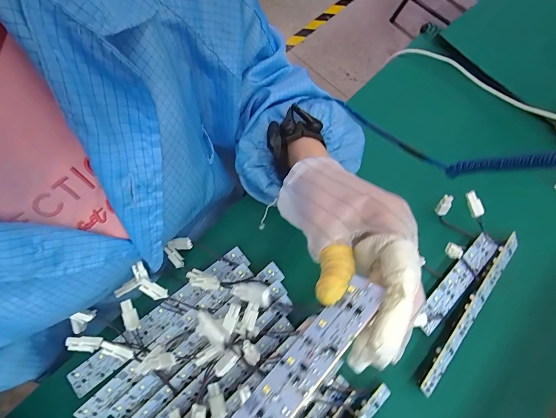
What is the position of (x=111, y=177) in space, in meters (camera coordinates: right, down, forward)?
(-0.098, -0.019, 0.182)

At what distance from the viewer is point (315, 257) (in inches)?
7.51

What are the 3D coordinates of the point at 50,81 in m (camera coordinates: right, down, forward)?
(-0.108, -0.060, 0.147)

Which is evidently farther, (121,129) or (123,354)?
(123,354)

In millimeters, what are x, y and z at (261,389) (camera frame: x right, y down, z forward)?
(-8, 85, 147)

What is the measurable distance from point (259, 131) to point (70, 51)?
0.557 feet

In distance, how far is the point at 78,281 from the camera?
0.702 ft

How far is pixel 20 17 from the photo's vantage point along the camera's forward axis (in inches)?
5.26

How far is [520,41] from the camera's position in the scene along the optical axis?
858mm

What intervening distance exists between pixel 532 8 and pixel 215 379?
976 millimetres

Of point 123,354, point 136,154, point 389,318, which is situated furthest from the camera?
point 123,354

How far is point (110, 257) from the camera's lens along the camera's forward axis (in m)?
0.219

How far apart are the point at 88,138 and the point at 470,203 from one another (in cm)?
34.8

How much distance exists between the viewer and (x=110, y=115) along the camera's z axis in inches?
6.81

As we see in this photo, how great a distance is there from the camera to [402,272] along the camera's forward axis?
0.498ft

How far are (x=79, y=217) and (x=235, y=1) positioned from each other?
190 mm

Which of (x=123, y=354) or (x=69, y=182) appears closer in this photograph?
(x=69, y=182)

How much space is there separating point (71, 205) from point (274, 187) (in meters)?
0.166

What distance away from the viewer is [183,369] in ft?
0.929

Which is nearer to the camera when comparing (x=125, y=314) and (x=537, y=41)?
(x=125, y=314)

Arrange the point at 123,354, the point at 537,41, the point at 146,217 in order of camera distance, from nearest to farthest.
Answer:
the point at 146,217 → the point at 123,354 → the point at 537,41

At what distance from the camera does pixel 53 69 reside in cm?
14.5
